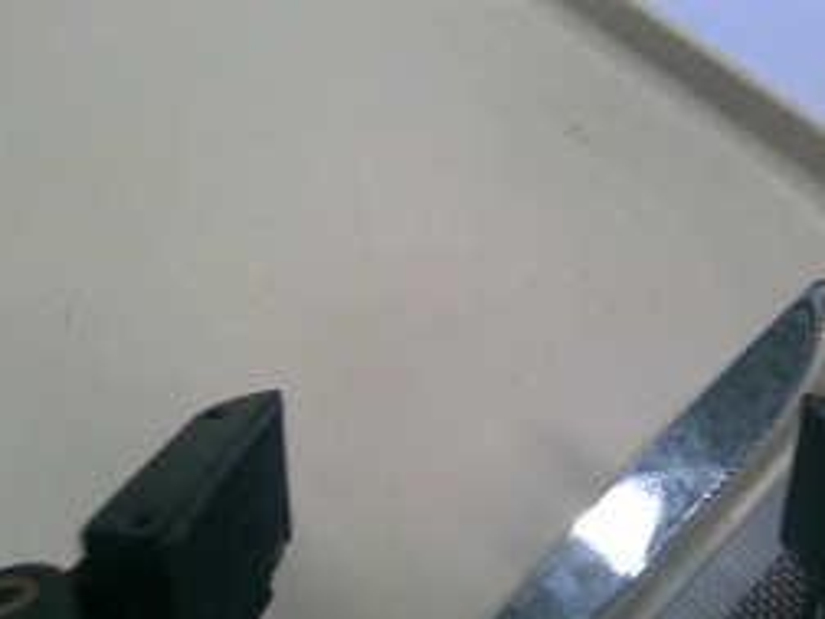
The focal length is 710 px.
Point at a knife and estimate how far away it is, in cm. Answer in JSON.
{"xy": [695, 453], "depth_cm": 14.3}
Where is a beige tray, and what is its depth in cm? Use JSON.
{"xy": [440, 217], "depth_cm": 16.5}
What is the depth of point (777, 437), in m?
0.140
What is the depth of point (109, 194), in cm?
17.3
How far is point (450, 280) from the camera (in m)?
0.161
